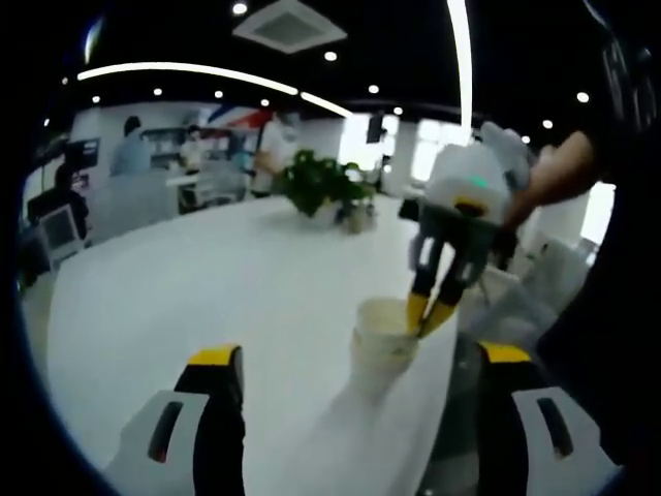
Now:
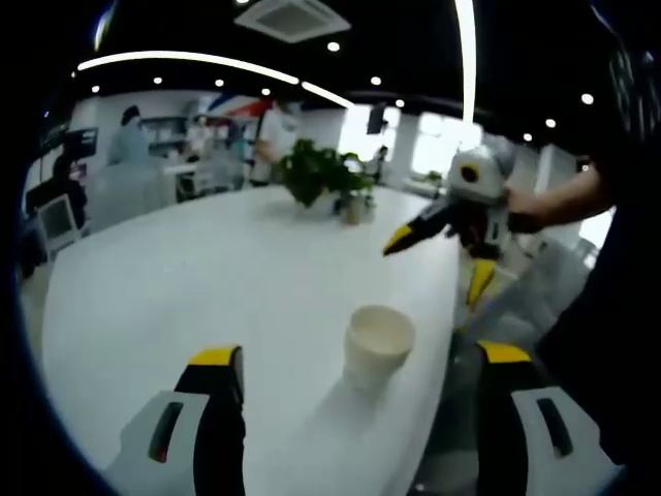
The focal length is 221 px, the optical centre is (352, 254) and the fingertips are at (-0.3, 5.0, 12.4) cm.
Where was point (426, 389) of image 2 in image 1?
[431, 392]
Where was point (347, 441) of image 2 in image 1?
[353, 446]
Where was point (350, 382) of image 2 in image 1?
[356, 387]
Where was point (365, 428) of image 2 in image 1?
[372, 432]
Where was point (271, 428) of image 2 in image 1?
[274, 432]
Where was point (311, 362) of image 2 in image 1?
[316, 367]
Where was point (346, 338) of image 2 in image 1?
[351, 342]
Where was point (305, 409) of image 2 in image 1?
[309, 414]
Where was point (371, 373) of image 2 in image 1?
[377, 376]
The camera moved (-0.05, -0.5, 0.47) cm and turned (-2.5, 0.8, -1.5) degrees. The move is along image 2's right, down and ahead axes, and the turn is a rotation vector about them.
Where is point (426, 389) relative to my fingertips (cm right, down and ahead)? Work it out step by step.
In image 1: (431, 392)
Lens distortion: too large to triangulate
Depth by eye ≈ 26.2 cm
Right of the camera ≈ 10.6 cm
Down from the camera ≈ 19.4 cm
Offset = (right, down, depth) − fingertips = (10.6, 19.4, 26.2) − (-0.3, 5.0, 12.4) = (10.9, 14.4, 13.8) cm
Between the fingers? no
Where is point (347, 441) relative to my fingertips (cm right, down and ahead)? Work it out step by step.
In image 1: (353, 446)
Lens distortion: too large to triangulate
Depth by eye ≈ 18.4 cm
Right of the camera ≈ -0.6 cm
Down from the camera ≈ 21.5 cm
Offset = (right, down, depth) − fingertips = (-0.6, 21.5, 18.4) − (-0.3, 5.0, 12.4) = (-0.3, 16.5, 6.0) cm
Between the fingers? no
